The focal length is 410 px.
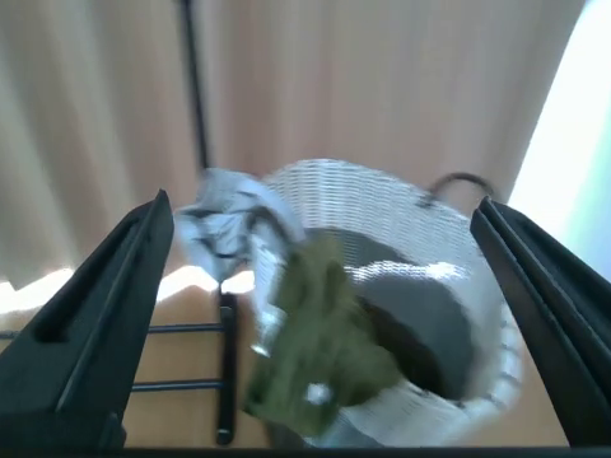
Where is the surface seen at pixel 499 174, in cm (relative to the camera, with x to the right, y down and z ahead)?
(48.9, -13.6, 104.6)

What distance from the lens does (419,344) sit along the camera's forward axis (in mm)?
738

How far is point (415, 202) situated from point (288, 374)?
15.52 inches

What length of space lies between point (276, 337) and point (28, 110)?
731 mm

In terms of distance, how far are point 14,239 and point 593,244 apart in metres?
1.294

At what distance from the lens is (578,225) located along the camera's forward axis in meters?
0.874

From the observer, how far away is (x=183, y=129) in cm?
89.3

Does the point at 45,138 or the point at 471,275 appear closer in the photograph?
the point at 471,275

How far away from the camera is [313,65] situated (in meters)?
0.868

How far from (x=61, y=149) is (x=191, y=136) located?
0.271 metres

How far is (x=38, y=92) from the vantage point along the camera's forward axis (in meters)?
0.771

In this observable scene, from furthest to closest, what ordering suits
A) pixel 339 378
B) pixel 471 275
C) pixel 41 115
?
1. pixel 41 115
2. pixel 471 275
3. pixel 339 378

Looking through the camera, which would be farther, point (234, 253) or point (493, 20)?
point (493, 20)

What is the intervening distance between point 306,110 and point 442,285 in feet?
1.609

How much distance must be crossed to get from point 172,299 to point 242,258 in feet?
1.741

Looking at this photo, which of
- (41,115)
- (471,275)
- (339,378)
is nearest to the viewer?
(339,378)

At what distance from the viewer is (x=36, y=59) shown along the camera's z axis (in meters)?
0.734

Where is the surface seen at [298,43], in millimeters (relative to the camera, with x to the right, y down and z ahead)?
(-15, -376, 835)

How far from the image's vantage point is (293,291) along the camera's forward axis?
0.400 m

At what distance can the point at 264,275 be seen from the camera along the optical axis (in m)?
0.507

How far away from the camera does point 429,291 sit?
0.703 meters

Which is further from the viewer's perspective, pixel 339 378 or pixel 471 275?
pixel 471 275

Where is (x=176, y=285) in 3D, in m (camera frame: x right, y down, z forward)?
(-0.321, 0.141, 1.008)
